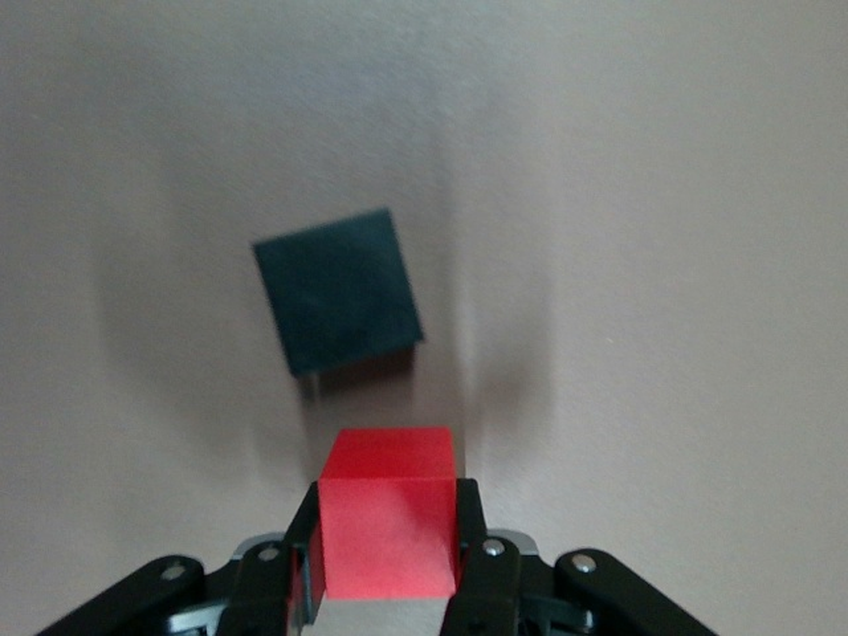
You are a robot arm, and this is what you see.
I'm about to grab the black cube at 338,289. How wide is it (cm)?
3
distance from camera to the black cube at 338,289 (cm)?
11
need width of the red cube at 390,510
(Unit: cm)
3
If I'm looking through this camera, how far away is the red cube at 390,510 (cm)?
13
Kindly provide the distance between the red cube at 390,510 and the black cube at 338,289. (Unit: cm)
6
